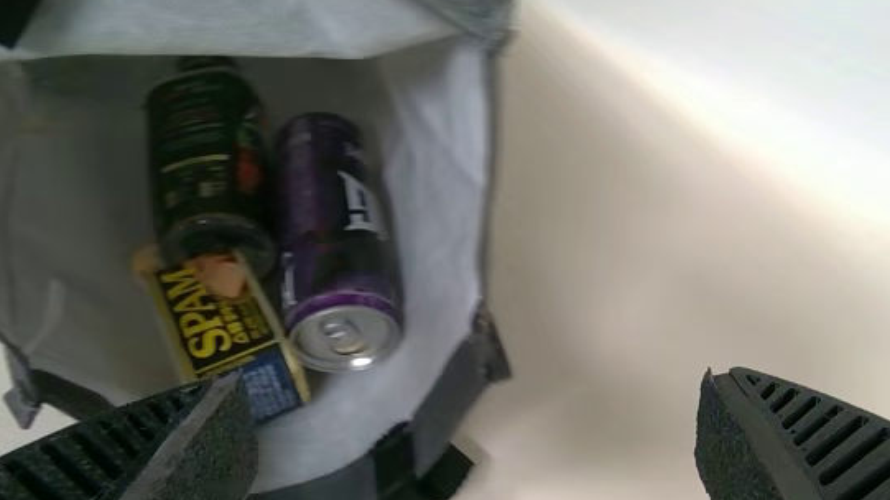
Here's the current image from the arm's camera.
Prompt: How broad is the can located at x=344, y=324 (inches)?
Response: approximately 2.2in

